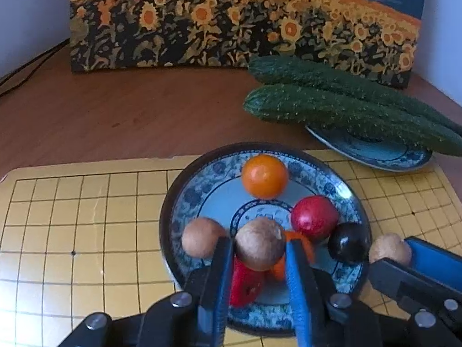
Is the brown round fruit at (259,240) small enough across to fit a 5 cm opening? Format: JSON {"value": true}
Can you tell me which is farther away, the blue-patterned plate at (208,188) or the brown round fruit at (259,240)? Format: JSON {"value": "blue-patterned plate"}
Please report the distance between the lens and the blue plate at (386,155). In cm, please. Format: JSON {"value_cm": 26.5}
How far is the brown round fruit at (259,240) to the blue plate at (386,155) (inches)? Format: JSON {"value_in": 8.1}
